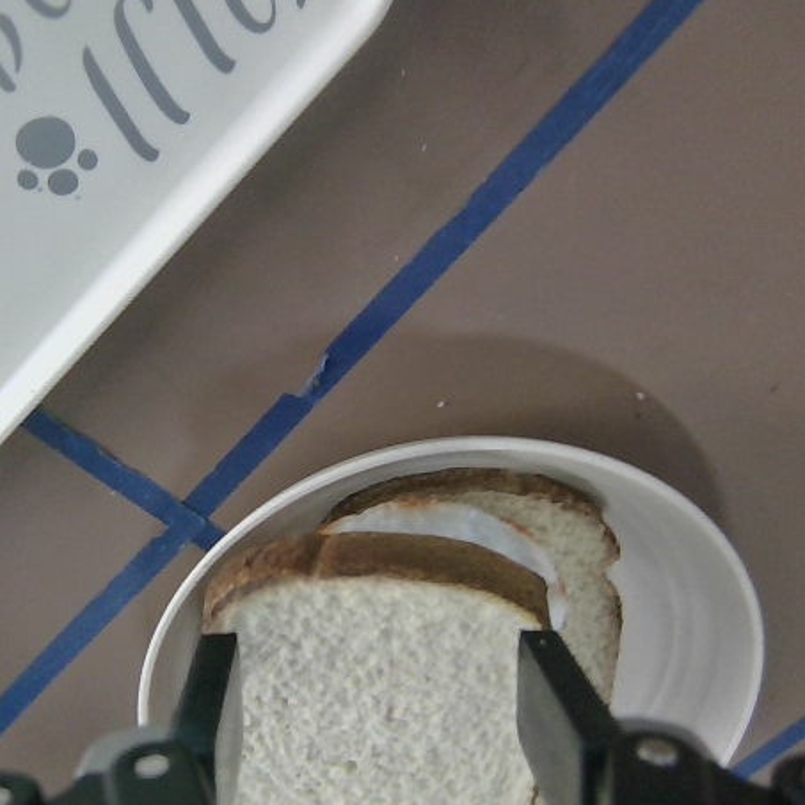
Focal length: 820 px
Q1. Gripper needs to go left or right to reach the plate at [690, 667]?
A1. Right.

Q2. How far does the camera sit from the plate at [690, 667]? A rough figure will do.
A2. 278mm.

